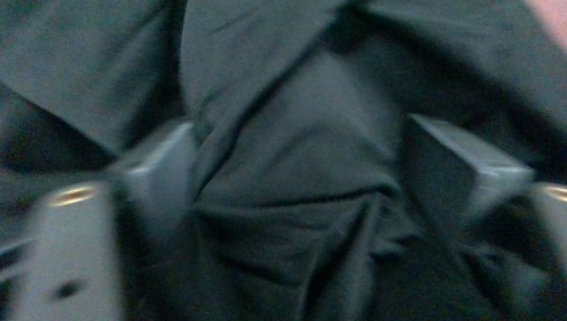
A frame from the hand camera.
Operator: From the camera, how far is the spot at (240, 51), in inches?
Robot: Estimated at 3.8in.
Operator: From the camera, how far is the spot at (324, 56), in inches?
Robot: Estimated at 3.7in.
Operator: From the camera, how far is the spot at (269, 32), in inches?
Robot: Estimated at 3.7in.
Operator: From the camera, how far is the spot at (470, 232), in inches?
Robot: Estimated at 2.9in.
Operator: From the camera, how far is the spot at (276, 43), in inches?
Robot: Estimated at 3.7in.
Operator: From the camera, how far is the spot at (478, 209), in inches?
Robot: Estimated at 2.8in.
